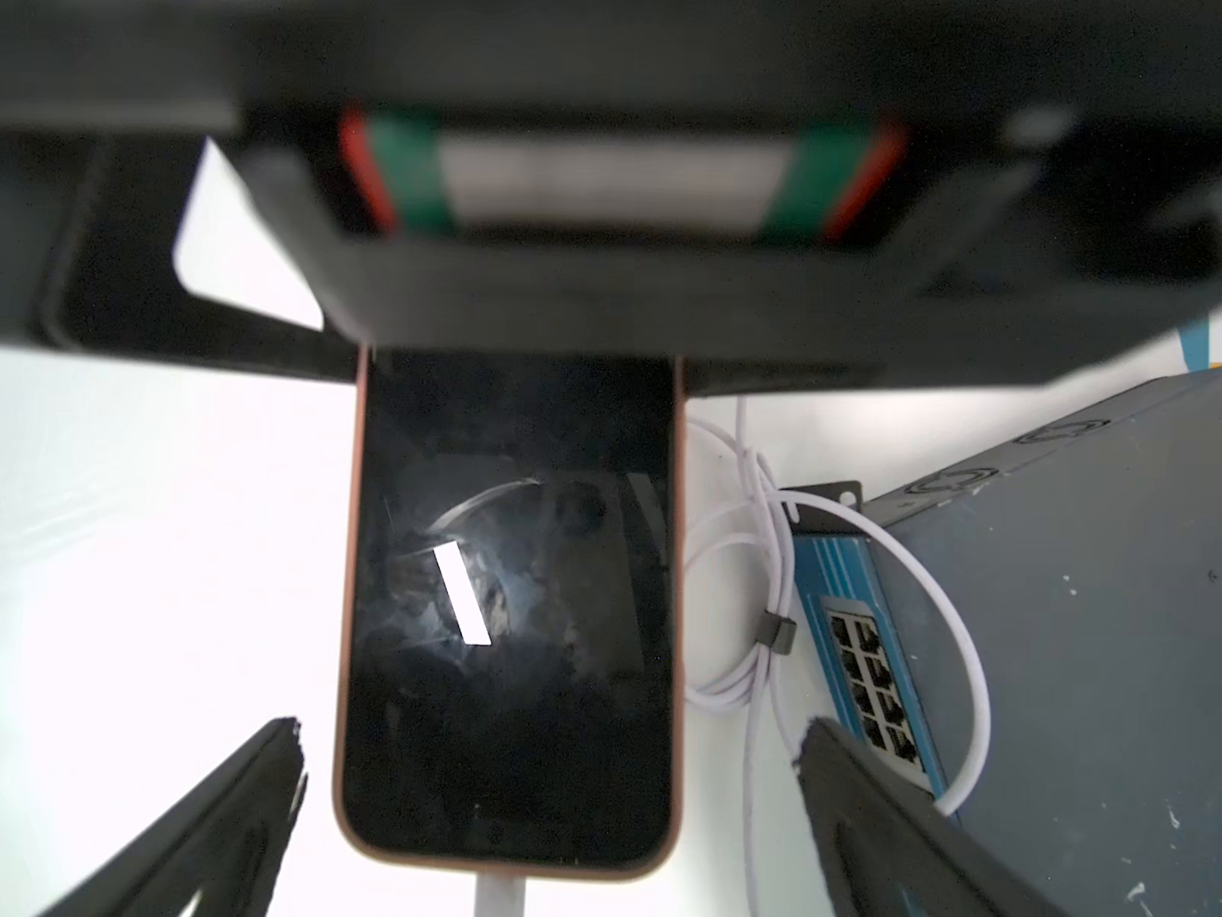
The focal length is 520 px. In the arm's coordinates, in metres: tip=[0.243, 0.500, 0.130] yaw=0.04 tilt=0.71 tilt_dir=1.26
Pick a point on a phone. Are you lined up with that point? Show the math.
Phone: pixel (512, 679)
Spot straight below the gripper: (543, 734)
Error right in the image ≈ -0.006 m
Error up in the image ≈ 0.009 m
Image right, in the arm's axes = (cos(yaw), sin(yaw)) = (cos(0.04), sin(0.04)) = (0.999, 0.040)
Image up, in the arm's axes = (-sin(yaw), cos(yaw)) = (-0.040, 0.999)
Move = error right × image right + error up × image up = -0.006 × (0.999, 0.040) + 0.009 × (-0.040, 0.999) = (-0.006, 0.009) m
New position = tip + move = (0.243, 0.500) + (-0.006, 0.009) = (0.237, 0.509) m
Distance to move = √((-0.006)² + 0.009²) = 0.011 m
Lined up (within 0.02 m)? 0.011 < 0.02, so yes
